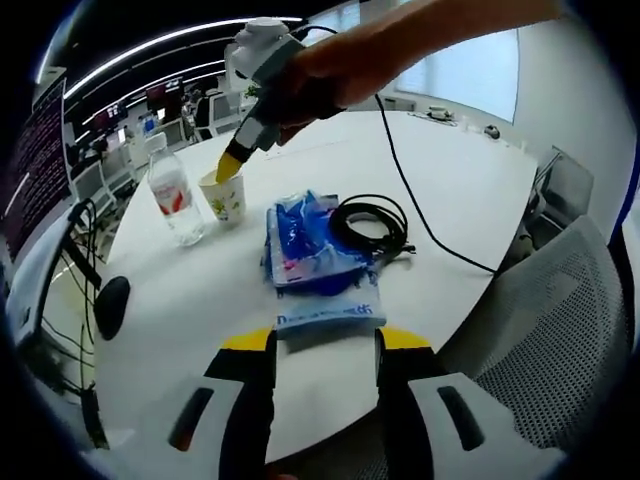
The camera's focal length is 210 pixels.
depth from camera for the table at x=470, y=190 That's 0.402m.
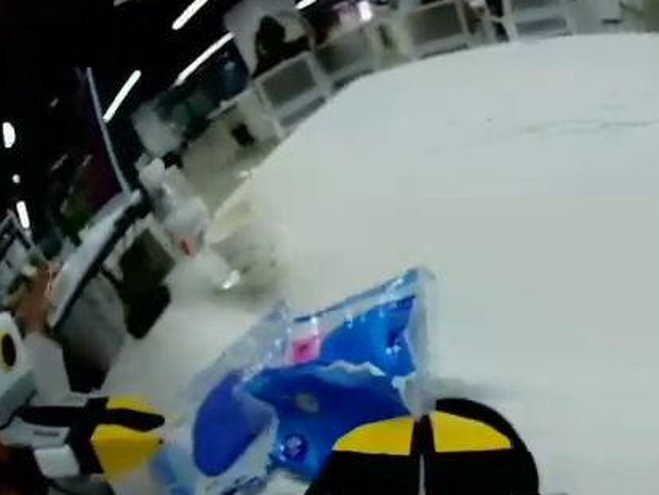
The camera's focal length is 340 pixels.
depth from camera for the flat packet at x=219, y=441 That's 0.238m.
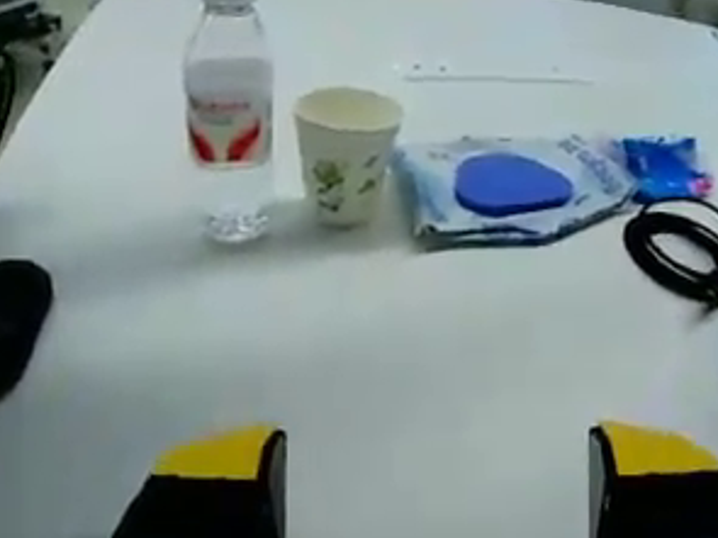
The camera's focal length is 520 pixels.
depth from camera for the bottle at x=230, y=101 That's 0.271m.
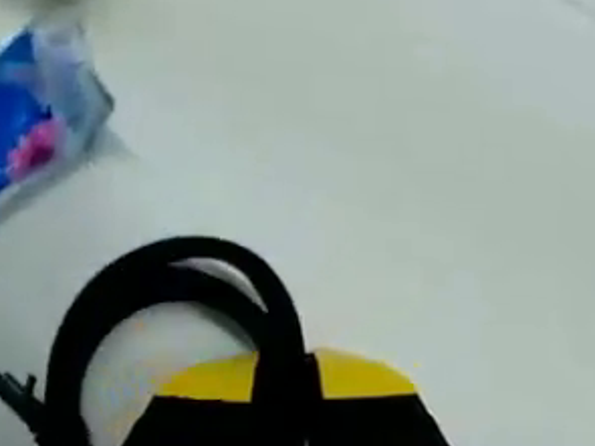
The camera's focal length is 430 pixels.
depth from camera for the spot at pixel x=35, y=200 That's 0.175m.
